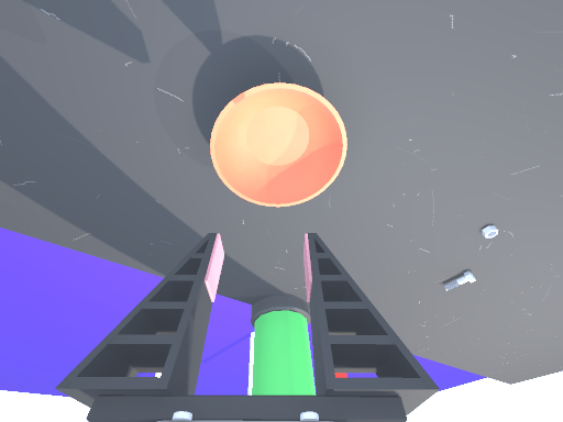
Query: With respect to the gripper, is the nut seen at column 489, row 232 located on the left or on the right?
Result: Right.
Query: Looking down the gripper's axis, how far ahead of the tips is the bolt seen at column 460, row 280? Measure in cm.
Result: 12.0 centimeters.
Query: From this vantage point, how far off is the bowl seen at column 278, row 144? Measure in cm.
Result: 20.9 centimeters.
